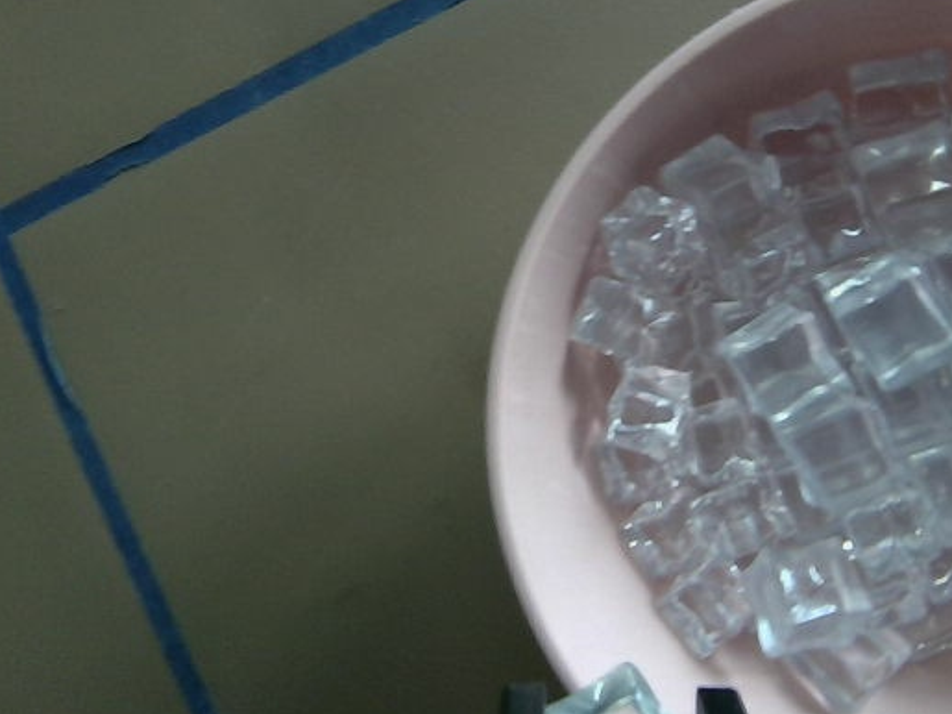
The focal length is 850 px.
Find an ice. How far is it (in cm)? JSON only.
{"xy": [888, 307], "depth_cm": 21.4}
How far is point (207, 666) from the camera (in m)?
0.310
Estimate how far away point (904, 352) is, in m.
0.213
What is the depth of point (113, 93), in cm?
30.3
